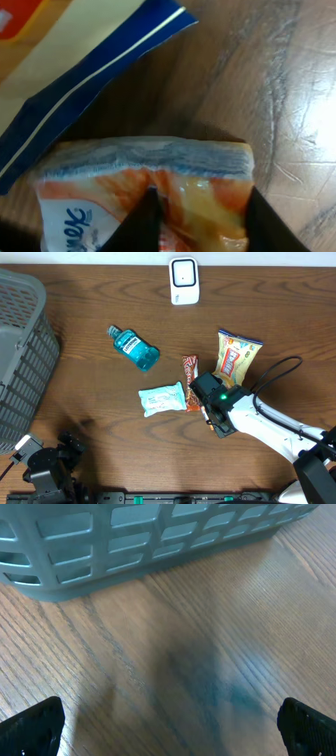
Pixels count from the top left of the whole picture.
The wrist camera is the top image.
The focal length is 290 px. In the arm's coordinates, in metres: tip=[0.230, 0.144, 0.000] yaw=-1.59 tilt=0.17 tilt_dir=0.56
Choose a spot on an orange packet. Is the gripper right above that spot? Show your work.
Orange packet: pixel (200, 171)
Going straight down, the gripper lands at: (197, 214)
Offset right in the image ≈ 0.002 m
Offset up in the image ≈ 0.020 m
Image right, in the arm's axes = (cos(yaw), sin(yaw)) = (cos(-1.59), sin(-1.59)) = (-0.019, -1.000)
Image up, in the arm's axes = (-sin(yaw), cos(yaw)) = (1.000, -0.019)
Move = offset right * image right + offset up * image up = 0.002 * (-0.019, -1.000) + 0.020 * (1.000, -0.019) = (0.020, -0.002) m
New position = tip + move = (0.230, 0.144) + (0.020, -0.002) = (0.250, 0.142) m
Distance to move = sqrt(0.020^2 + (-0.002)^2) = 0.02010 m
Lined up (within 0.02 m)? 0.02010 >= 0.02, so no
